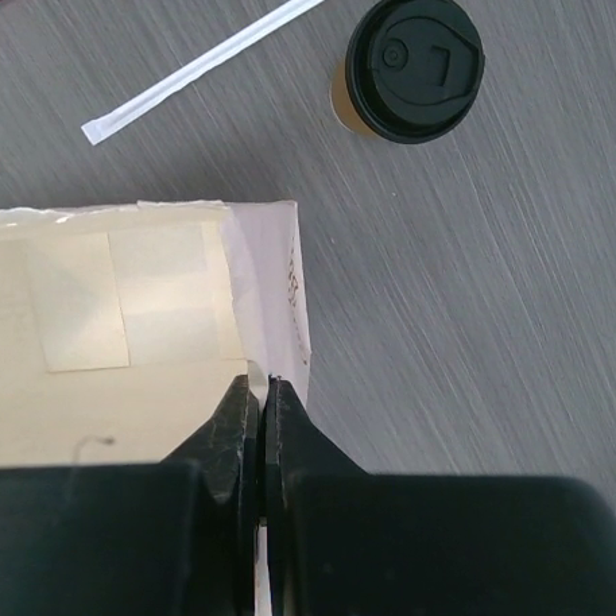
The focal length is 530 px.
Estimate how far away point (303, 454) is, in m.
0.087
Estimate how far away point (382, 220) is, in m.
0.440
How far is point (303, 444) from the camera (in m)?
0.092
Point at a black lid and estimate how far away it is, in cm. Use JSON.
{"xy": [415, 50], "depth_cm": 31.3}
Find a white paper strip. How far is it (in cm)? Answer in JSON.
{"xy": [101, 128], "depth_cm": 38.2}
